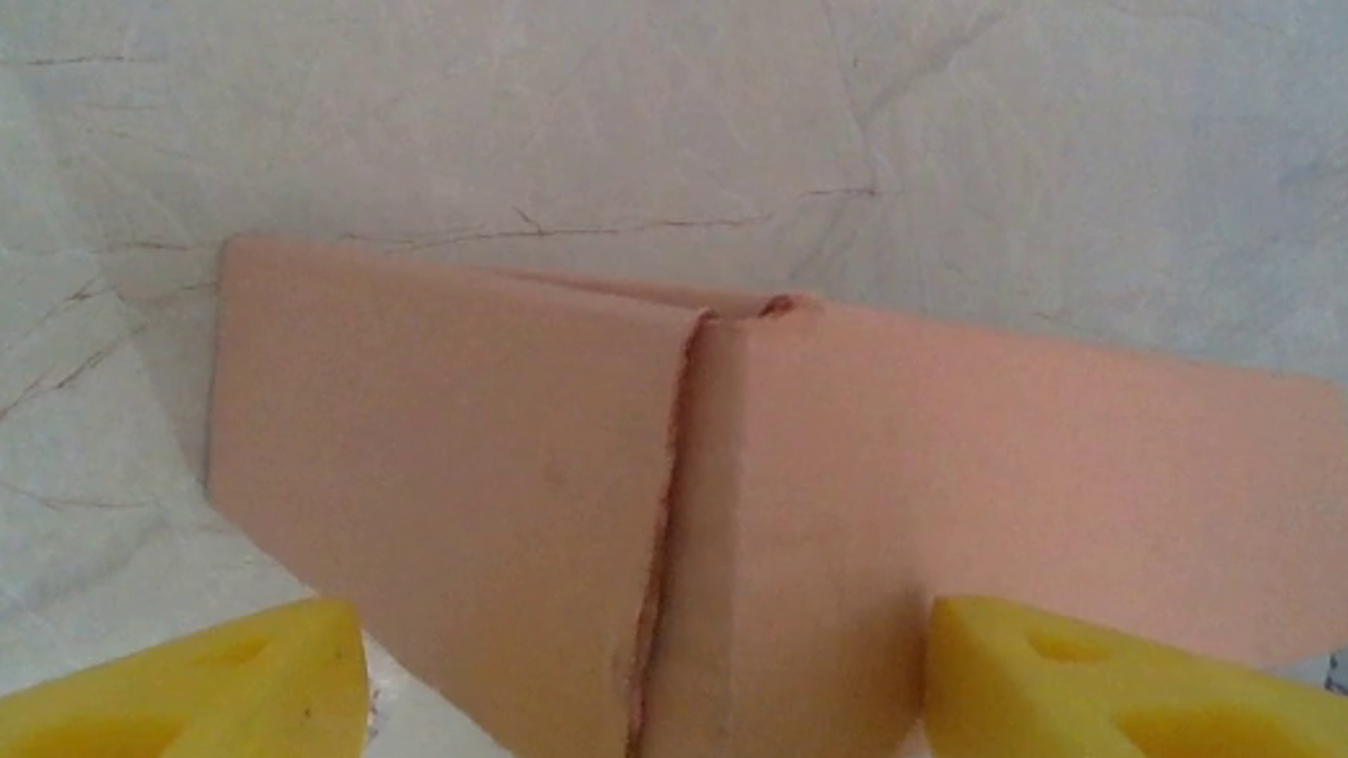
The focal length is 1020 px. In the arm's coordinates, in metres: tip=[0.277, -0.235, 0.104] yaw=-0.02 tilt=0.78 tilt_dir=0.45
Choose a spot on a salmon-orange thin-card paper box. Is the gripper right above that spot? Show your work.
Salmon-orange thin-card paper box: pixel (661, 523)
Going straight down, the gripper lands at: (640, 651)
Gap right in the image ≈ -0.008 m (measured parallel to the ground, though from here the point appears right of the landing spot)
Gap up in the image ≈ 0.018 m
Image right, in the arm's axes = (cos(yaw), sin(yaw)) = (cos(-0.02), sin(-0.02)) = (1.000, -0.020)
Image up, in the arm's axes = (-sin(yaw), cos(yaw)) = (0.020, 1.000)
Move = gap right × image right + gap up × image up = -0.008 × (1.000, -0.020) + 0.018 × (0.020, 1.000) = (-0.008, 0.018) m
New position = tip + move = (0.277, -0.235) + (-0.008, 0.018) = (0.269, -0.217) m
Distance to move = √((-0.008)² + 0.018²) = 0.01970 m
Lined up (within 0.02 m)? 0.01970 < 0.02, so yes
